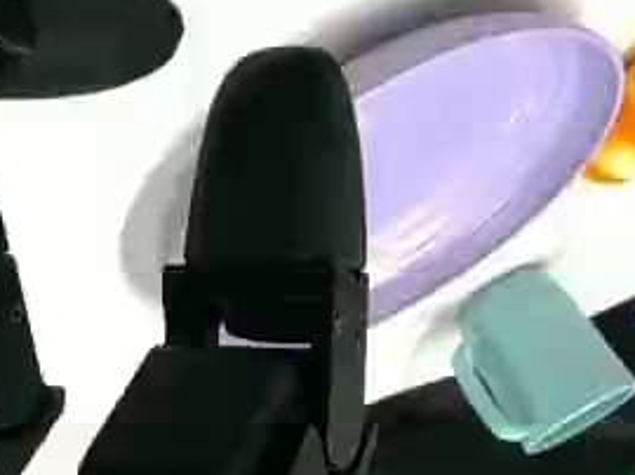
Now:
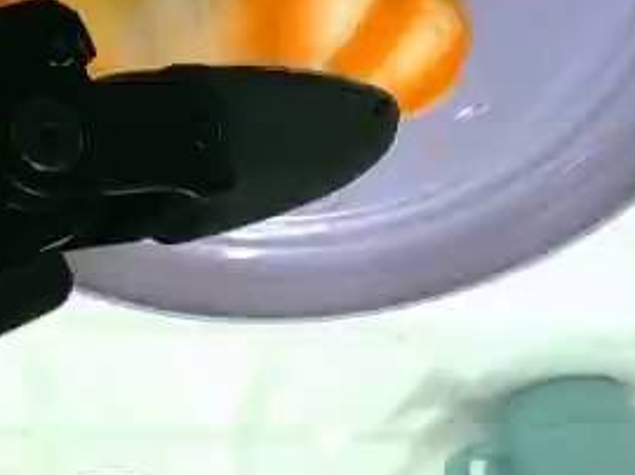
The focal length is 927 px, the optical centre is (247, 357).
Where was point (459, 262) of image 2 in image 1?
[456, 259]
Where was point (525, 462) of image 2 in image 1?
[497, 340]
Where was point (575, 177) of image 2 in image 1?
[513, 196]
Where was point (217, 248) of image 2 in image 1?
hidden
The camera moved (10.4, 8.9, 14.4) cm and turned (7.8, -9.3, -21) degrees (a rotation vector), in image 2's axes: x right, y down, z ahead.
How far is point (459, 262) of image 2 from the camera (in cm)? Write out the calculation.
Same point in image 1: (456, 259)
Lens distortion: small
Without the rotation = (456, 259) rotated by (-7.8, 9.3, 21) degrees = (618, 495)
Parallax in y = 495 - 262 = 233 px
Pixels from centre = 495 - 357 = 138 px
Depth = (focal length * move down - pixels from centre * move ahead) / parallax = (927 * 8.9 - 138 * 14.4) / 233 = (8250.3 - 1987.2) / 233 = 6263.1 / 233 = 26.9 cm
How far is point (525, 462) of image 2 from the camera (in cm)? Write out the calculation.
Same point in image 1: (497, 340)
Lens distortion: small
Without the rotation = (497, 340) rotated by (-7.8, 9.3, 21) degrees = (633, 593)
Parallax in y = 593 - 462 = 131 px
Pixels from centre = 593 - 357 = 236 px
Depth = (focal length * move down - pixels from centre * move ahead) / parallax = (927 * 8.9 - 236 * 14.4) / 131 = (8250.3 - 3398.4) / 131 = 4851.9 / 131 = 37.0 cm
